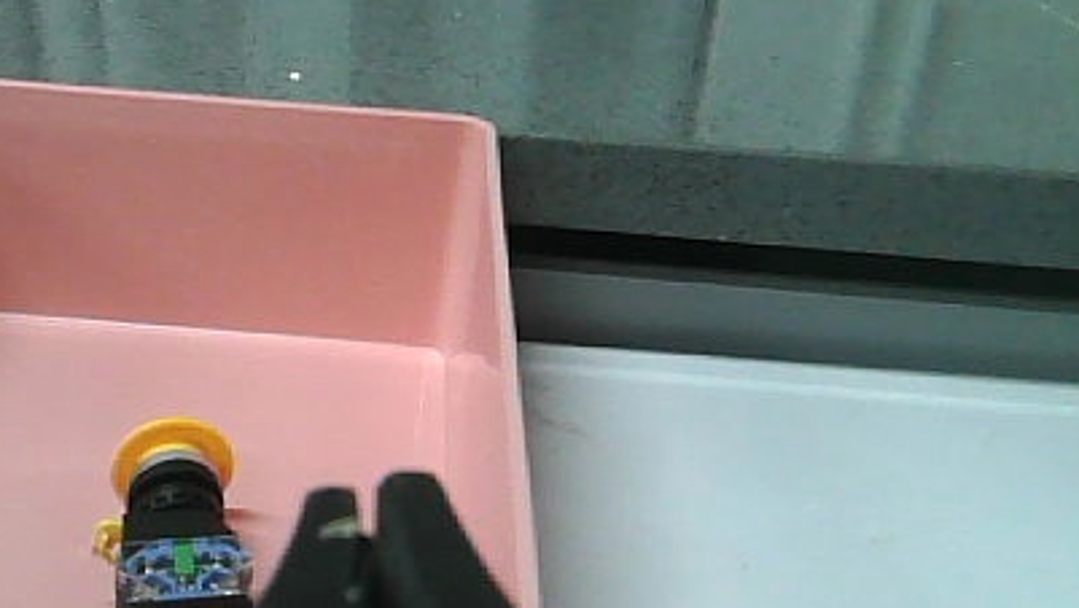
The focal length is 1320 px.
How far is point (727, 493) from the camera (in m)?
0.474
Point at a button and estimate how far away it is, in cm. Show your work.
Position in the image: (181, 552)
Opposite edges: (111, 561), (241, 539)
Apparent size = √((241 − 111)² + (561 − 539)²) = 132 px
Physical size ≈ 3.7 cm
Depth = focal length × physical size ÷ apparent size = 1320 × 3.7 ÷ 132 = 37.0 cm
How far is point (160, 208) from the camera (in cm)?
52.8
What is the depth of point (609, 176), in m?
0.529
